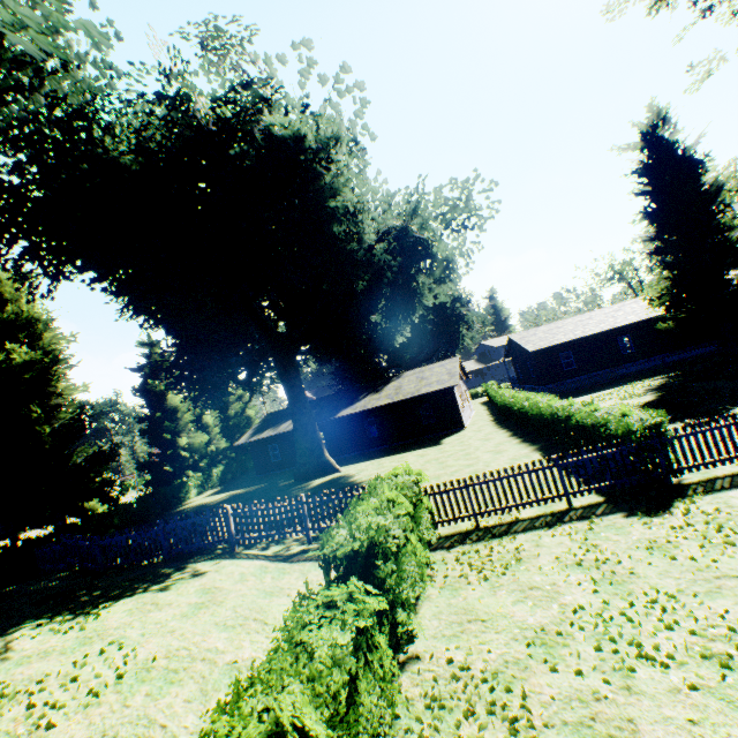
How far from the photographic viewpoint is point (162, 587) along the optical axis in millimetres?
9148

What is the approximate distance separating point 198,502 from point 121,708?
27729 millimetres

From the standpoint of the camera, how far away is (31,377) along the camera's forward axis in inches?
1113

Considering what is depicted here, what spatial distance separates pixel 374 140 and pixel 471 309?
28.6 meters

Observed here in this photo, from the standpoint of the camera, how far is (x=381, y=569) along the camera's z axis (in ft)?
19.5

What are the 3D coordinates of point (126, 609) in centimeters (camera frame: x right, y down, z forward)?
(-532, 527, 809)

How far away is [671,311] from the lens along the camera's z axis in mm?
31094

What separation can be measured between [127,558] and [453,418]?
22.5 meters

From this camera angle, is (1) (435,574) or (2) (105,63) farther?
(2) (105,63)

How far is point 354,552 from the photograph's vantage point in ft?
20.0

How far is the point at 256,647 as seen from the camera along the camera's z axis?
6473 mm

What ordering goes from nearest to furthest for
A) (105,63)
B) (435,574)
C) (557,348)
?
(435,574)
(105,63)
(557,348)

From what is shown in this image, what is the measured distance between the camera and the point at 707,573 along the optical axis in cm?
605

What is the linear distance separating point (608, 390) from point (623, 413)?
19.5 meters

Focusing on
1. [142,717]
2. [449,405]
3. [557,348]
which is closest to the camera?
[142,717]

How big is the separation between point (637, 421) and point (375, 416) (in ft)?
73.1

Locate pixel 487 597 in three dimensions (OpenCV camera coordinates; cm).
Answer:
(226, 437, 704)

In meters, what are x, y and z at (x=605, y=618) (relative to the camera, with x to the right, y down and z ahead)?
(3.66, 3.86, 5.70)

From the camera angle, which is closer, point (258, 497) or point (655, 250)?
point (258, 497)

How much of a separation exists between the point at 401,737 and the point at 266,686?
210 centimetres

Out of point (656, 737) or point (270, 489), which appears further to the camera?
point (270, 489)

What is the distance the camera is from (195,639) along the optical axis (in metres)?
6.62

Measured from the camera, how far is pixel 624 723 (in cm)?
412
